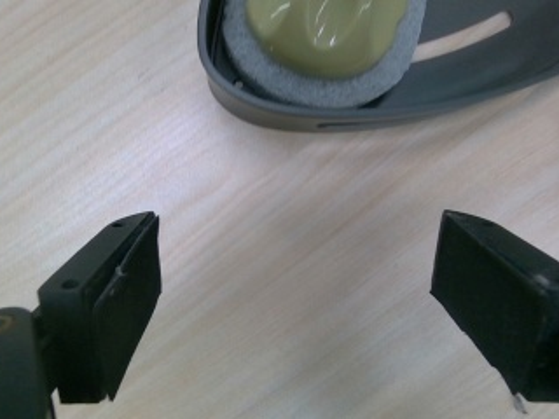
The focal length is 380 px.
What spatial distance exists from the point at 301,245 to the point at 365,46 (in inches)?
3.47

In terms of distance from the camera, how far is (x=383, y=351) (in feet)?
0.61

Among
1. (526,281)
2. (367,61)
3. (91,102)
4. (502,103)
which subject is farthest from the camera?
(502,103)

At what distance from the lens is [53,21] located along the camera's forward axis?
160 mm

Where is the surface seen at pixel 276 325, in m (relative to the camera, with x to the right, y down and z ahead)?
(-0.001, 0.055, 0.179)

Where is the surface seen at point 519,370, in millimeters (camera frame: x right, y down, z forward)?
(44, 30, 72)

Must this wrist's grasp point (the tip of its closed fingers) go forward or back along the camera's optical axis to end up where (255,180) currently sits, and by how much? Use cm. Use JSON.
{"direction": "forward", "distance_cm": 6.1}

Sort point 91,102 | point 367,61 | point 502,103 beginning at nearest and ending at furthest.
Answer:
1. point 367,61
2. point 91,102
3. point 502,103

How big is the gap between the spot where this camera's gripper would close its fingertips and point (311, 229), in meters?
0.07

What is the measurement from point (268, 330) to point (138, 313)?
10.5cm

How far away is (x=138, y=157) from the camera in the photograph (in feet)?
0.55

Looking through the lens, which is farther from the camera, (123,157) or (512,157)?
(512,157)

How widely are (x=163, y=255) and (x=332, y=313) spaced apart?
0.08 metres

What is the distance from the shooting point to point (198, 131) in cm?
17.0

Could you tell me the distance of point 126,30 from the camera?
0.16 m

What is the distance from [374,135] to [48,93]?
14.9 cm

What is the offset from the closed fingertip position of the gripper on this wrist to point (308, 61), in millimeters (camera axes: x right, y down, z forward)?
(6, -60, 25)

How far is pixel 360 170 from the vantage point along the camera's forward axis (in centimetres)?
17.9

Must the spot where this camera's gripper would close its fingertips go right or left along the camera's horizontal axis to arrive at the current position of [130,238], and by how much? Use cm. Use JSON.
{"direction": "left", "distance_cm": 3.7}

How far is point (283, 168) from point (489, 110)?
0.335ft

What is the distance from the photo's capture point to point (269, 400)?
7.14 inches

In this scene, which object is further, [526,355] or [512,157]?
[512,157]

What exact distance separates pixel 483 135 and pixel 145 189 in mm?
160

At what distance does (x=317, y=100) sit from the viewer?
15.1 cm

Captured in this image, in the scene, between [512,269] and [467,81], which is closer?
[512,269]

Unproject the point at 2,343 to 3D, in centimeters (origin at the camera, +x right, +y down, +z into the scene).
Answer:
(-4.3, 2.1, 5.6)

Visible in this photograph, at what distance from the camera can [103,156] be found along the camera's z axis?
166mm
